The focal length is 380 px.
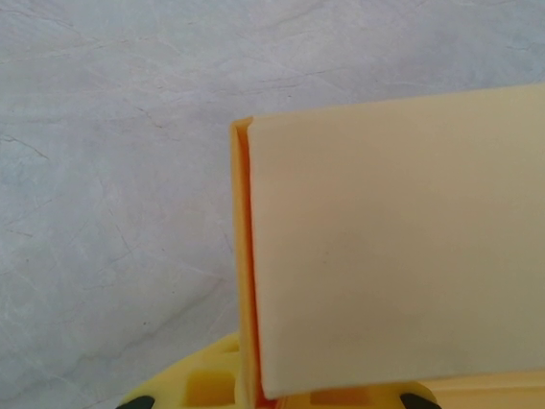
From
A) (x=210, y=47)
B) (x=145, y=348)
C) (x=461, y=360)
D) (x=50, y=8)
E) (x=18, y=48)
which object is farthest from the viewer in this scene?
(x=50, y=8)

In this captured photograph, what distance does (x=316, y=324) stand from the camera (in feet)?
0.188

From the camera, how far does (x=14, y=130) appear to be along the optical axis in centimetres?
21.3

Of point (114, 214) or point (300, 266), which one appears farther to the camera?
point (114, 214)

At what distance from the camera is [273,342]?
2.23 inches

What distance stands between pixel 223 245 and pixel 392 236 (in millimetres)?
110

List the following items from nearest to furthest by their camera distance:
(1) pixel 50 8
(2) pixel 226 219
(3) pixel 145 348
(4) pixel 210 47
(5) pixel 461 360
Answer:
1. (5) pixel 461 360
2. (3) pixel 145 348
3. (2) pixel 226 219
4. (4) pixel 210 47
5. (1) pixel 50 8

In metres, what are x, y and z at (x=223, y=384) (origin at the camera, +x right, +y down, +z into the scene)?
(-0.009, 0.033, 0.069)

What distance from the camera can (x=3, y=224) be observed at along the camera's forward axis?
18.1cm

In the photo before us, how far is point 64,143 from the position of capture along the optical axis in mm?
203

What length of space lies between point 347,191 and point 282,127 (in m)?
0.016

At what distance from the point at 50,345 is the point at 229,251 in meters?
0.080

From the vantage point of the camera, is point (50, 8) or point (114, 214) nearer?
point (114, 214)

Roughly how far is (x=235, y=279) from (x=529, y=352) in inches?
4.42

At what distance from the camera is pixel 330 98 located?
0.197 m

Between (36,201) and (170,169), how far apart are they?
0.068m

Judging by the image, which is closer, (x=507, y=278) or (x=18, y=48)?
(x=507, y=278)

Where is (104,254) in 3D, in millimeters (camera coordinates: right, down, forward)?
(-75, 22, 166)

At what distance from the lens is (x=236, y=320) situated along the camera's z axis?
14.5cm

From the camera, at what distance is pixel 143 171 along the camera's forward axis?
7.35 inches

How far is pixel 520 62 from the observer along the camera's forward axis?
0.195 m

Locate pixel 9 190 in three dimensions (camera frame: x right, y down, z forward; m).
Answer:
(-0.134, -0.007, 0.191)

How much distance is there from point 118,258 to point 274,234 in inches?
4.90
